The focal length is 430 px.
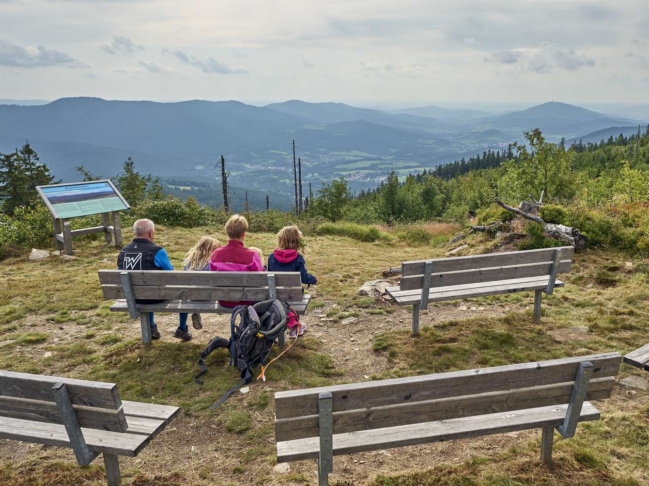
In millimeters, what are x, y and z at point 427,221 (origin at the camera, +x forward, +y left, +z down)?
(29554, -7080, -1496)

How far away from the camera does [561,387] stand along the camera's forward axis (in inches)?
122

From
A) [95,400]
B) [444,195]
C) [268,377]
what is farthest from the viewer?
[444,195]

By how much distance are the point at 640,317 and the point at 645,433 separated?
3.28m

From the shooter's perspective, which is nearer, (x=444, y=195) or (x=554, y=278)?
(x=554, y=278)

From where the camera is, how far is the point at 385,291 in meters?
6.68

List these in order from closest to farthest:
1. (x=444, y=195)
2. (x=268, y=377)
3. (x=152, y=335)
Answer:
1. (x=268, y=377)
2. (x=152, y=335)
3. (x=444, y=195)

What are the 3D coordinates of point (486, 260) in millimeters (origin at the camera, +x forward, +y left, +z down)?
(5826, -2195, 238)

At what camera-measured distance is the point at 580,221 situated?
10.2m

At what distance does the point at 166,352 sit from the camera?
571 cm

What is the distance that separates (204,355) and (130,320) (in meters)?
2.47

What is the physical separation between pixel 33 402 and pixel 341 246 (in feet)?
42.6

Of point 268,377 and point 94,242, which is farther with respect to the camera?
point 94,242

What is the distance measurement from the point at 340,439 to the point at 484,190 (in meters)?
46.1

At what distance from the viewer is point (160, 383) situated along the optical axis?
4983 mm

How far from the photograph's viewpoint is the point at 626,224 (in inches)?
419

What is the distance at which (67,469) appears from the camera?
352cm

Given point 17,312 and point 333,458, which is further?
point 17,312

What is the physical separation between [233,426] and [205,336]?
238 centimetres

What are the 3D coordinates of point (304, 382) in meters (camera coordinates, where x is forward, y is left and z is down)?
(4.94, 0.23, 1.59)

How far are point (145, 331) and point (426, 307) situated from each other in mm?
3846

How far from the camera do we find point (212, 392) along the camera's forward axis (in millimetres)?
4737

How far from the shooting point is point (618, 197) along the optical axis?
18508 mm
